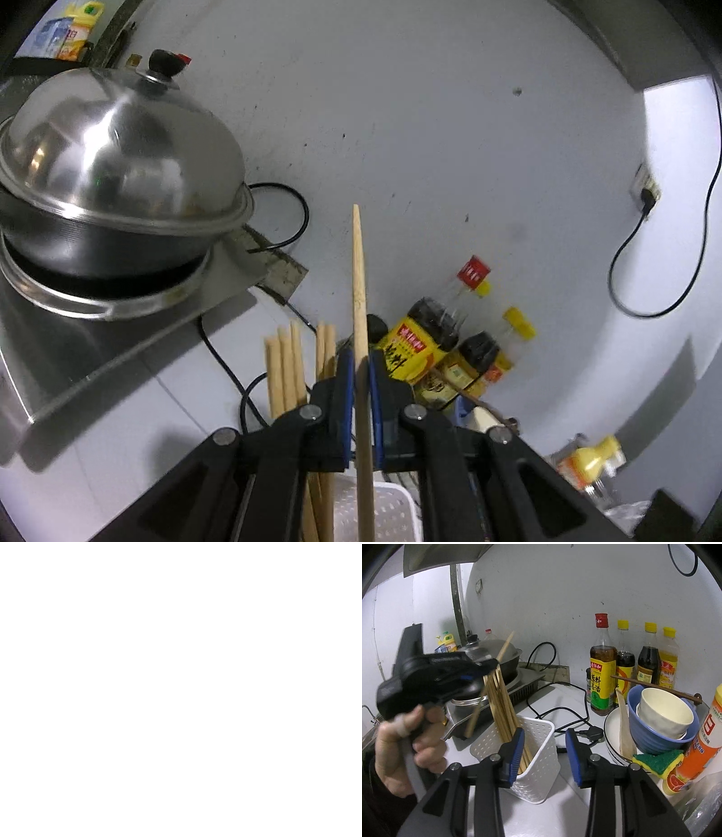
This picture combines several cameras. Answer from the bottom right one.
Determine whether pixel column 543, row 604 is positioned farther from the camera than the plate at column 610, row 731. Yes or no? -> Yes.
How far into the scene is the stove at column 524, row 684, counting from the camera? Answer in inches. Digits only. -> 17
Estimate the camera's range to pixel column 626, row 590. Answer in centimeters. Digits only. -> 24
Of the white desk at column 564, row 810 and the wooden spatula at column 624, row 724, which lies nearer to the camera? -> white desk
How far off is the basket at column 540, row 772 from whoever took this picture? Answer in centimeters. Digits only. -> 16
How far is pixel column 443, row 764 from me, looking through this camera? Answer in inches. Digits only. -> 4
